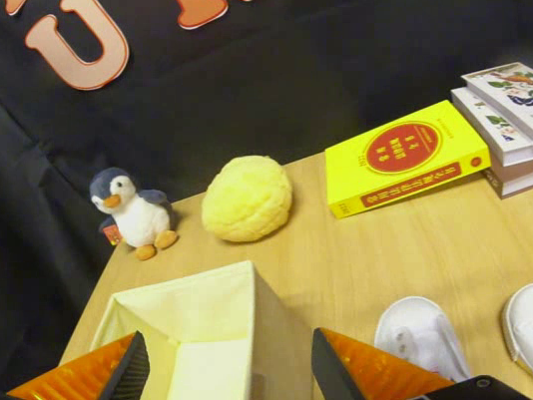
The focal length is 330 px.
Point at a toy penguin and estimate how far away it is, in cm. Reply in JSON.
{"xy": [137, 206], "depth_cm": 62.8}
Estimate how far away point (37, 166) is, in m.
0.941
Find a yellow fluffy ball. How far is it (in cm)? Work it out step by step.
Pixel: (248, 199)
Edge pixels: (204, 199), (291, 199)
Size in pixels = 291 − 204 = 87 px
True size ≈ 13.8 cm
Distance from the camera = focal length × true size ÷ size in pixels = 330 × 13.8 ÷ 87 = 52.3 cm
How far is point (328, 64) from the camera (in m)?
0.587
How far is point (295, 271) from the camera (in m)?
0.457
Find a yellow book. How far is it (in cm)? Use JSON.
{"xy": [425, 149], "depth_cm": 41.8}
